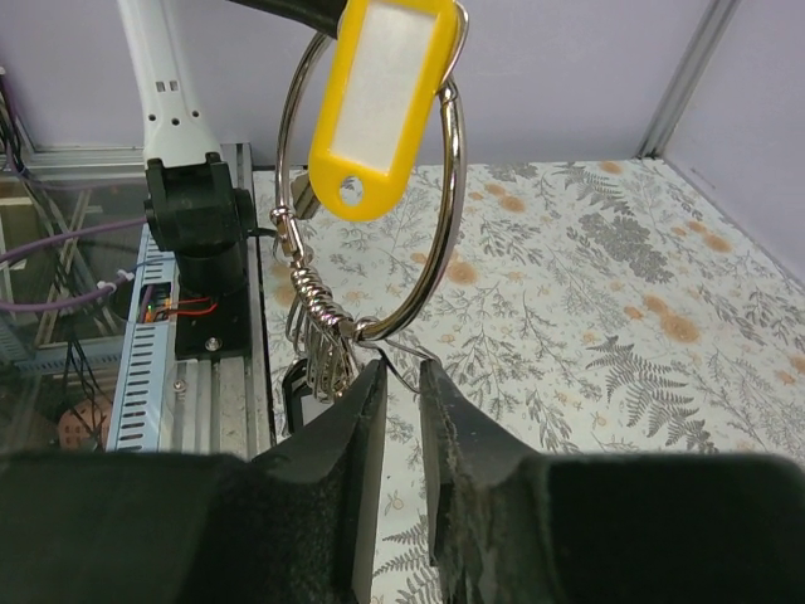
Prompt: gap between jaw tips and the yellow tag? Roughly is fine.
Response: 9 cm.

